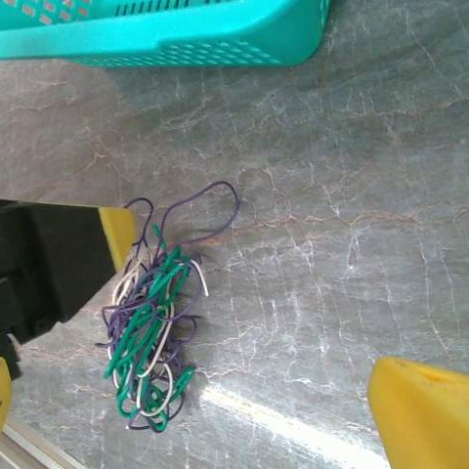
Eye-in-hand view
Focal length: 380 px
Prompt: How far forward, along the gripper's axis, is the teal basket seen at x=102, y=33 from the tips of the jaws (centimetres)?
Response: 12.2 cm

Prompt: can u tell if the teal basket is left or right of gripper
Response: left

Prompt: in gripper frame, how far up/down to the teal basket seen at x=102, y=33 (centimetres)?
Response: up by 7.8 cm

